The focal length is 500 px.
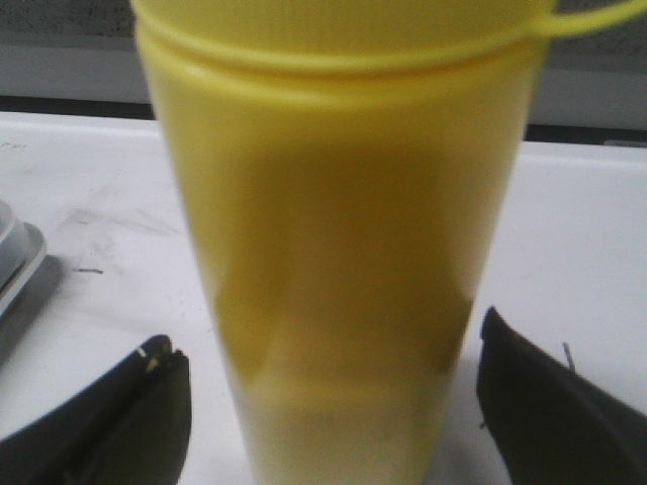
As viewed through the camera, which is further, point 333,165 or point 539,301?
point 539,301

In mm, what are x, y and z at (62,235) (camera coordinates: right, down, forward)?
(-128, 3, 249)

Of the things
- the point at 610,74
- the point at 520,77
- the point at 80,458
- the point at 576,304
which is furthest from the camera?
the point at 610,74

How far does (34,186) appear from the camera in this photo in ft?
0.921

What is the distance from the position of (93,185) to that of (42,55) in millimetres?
103

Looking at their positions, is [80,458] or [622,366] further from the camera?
[622,366]

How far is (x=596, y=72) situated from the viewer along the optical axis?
27.6 cm

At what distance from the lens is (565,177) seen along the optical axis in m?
0.281

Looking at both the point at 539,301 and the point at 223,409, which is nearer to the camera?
the point at 223,409

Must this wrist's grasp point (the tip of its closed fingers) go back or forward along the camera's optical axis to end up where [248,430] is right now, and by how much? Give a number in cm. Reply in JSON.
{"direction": "forward", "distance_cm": 2.2}

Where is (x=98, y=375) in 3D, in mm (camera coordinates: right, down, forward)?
(-84, 55, 191)

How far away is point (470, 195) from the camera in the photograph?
0.086 meters

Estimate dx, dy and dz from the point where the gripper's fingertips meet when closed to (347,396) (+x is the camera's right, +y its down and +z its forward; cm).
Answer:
(0.3, 0.3, -1.0)

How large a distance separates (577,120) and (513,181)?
67 millimetres

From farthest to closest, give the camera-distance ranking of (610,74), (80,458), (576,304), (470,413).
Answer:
(610,74) → (576,304) → (470,413) → (80,458)

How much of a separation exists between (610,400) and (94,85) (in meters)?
0.335

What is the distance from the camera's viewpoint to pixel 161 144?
31.1 centimetres

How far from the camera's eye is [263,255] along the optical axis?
3.30 inches

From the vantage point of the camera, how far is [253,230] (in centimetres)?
8.1

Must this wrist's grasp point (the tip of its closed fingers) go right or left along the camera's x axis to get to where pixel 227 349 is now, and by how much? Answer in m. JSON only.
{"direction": "left", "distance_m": 0.024}

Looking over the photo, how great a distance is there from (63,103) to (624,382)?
359mm

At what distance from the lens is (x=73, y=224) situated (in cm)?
25.6

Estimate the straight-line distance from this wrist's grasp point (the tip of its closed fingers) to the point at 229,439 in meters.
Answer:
0.076

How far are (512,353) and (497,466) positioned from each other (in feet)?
0.289

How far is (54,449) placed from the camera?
0.070m

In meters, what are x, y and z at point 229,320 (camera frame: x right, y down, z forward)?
(-0.019, 0.018, 0.102)
